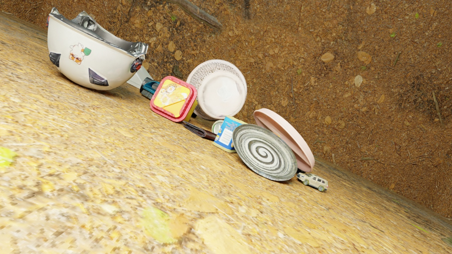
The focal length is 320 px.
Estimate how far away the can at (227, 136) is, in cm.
85.8
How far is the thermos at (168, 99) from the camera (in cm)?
129.7
